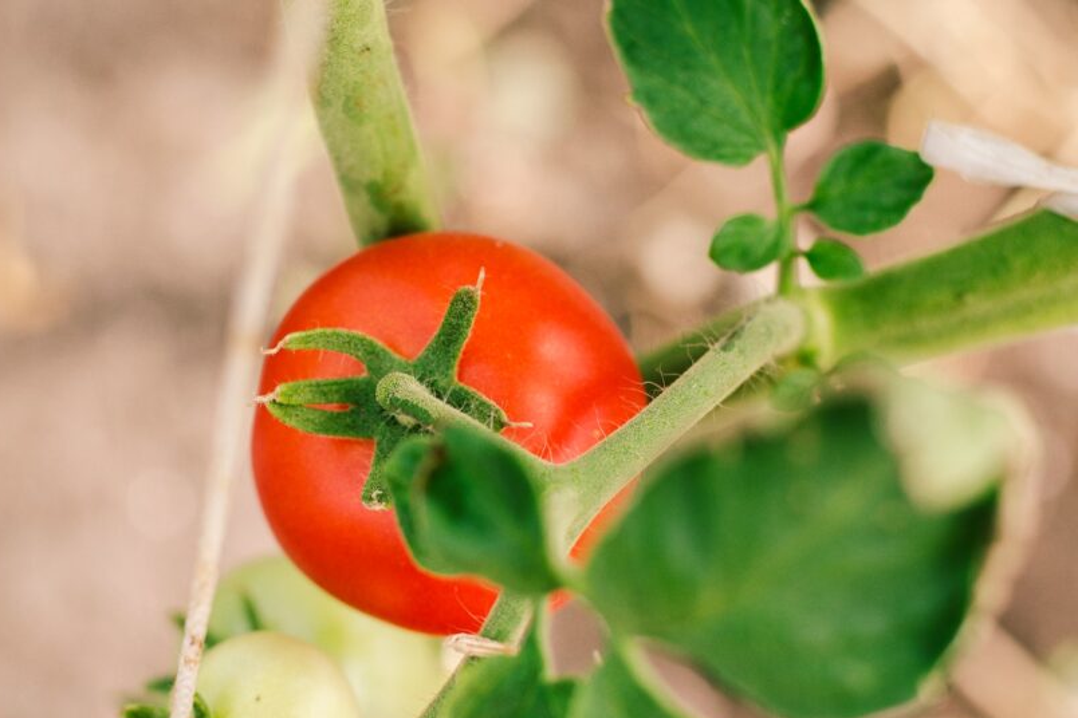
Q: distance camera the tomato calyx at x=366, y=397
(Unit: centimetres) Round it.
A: 21
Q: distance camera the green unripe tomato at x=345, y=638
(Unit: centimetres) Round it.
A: 26
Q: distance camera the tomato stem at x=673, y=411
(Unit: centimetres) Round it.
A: 19
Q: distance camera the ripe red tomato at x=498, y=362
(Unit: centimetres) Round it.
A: 21
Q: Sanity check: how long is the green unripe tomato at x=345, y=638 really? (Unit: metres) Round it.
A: 0.03
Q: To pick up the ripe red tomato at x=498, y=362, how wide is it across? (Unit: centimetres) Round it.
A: 5
